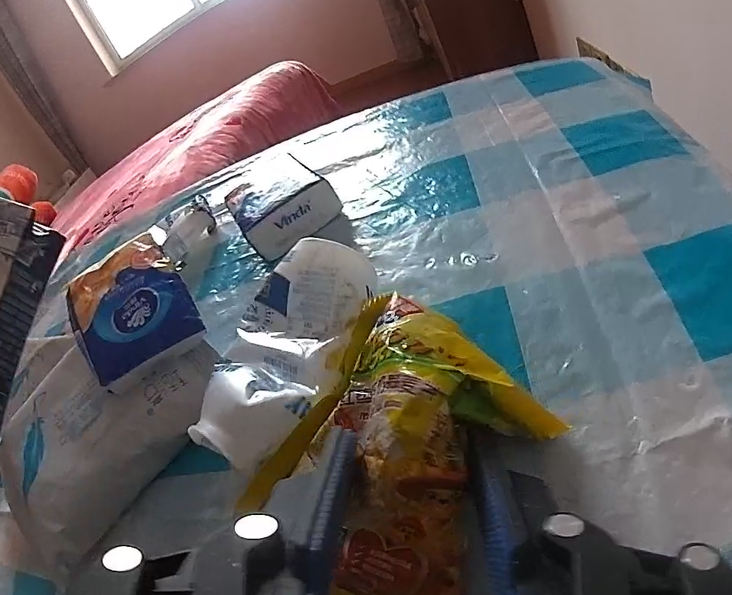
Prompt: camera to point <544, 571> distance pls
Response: 0.065 m

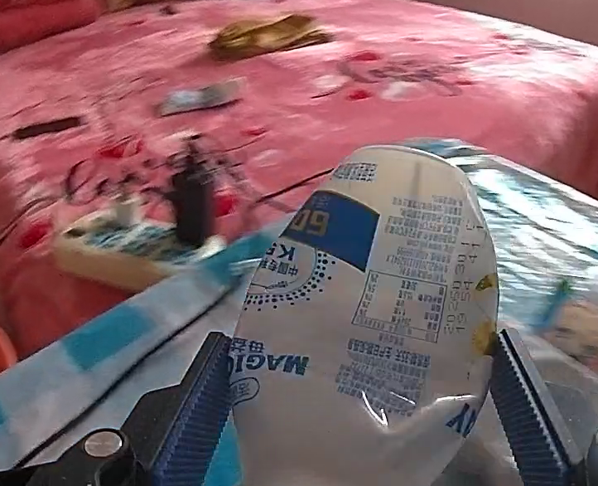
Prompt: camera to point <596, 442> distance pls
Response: 0.067 m

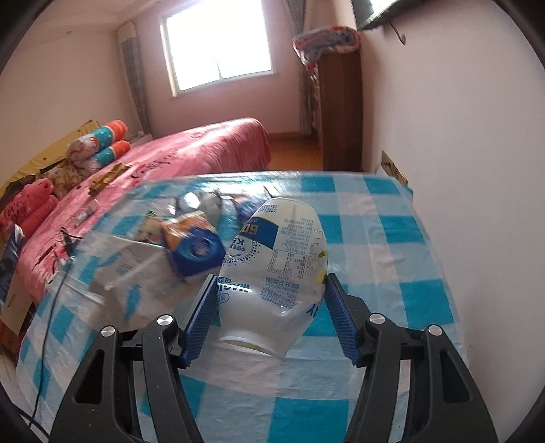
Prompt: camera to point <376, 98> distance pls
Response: 0.912 m

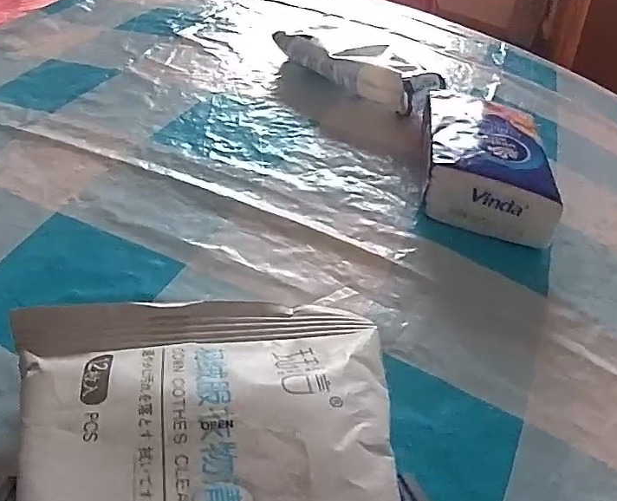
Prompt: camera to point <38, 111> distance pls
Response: 0.231 m

